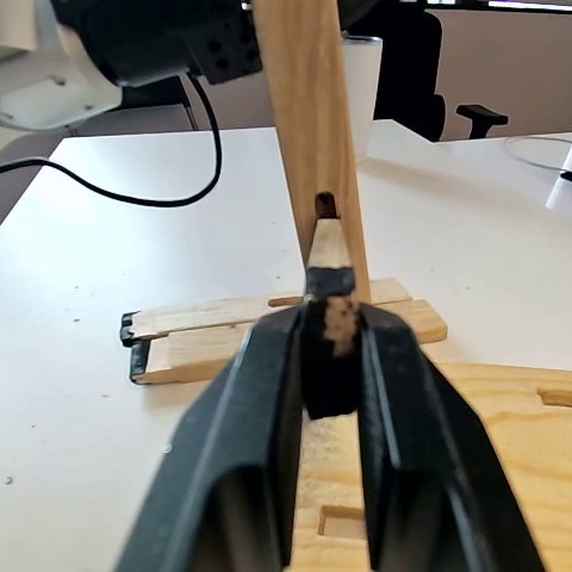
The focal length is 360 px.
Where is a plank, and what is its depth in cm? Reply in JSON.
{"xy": [298, 30], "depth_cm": 10.9}
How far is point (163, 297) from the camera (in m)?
0.331
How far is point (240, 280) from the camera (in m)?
0.354
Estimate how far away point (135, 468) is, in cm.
20.9
